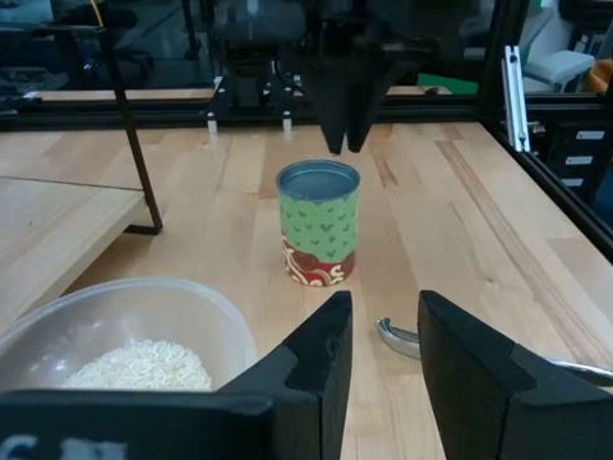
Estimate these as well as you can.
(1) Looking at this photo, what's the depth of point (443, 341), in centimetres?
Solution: 8.1 centimetres.
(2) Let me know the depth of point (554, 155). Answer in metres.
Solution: 0.638 metres.
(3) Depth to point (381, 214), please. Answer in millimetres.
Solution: 424 millimetres.
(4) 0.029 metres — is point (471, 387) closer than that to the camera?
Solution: No.
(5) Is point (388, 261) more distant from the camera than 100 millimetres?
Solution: Yes.
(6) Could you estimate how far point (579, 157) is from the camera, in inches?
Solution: 25.2 inches.
